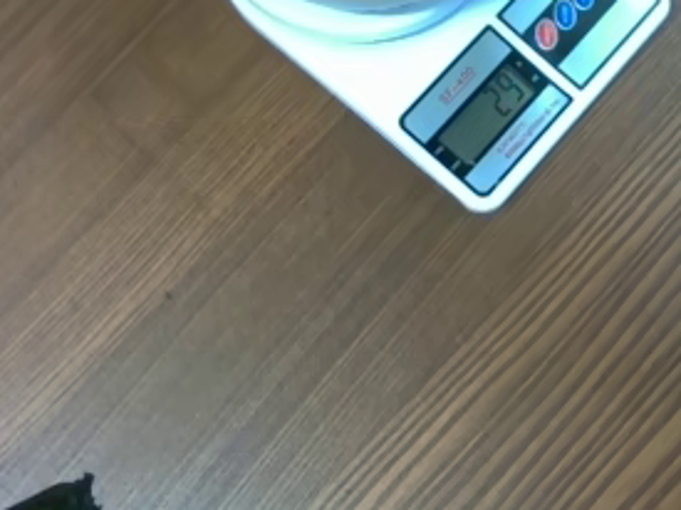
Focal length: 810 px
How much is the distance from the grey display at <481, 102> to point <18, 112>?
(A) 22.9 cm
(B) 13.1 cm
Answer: A
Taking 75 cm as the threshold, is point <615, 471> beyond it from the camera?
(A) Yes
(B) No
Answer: B
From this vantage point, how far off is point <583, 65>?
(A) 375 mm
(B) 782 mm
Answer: A
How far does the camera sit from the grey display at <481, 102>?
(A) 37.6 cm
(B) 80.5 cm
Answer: A
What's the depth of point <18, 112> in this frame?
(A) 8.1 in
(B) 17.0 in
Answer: B
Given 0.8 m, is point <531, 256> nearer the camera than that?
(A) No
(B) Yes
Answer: B
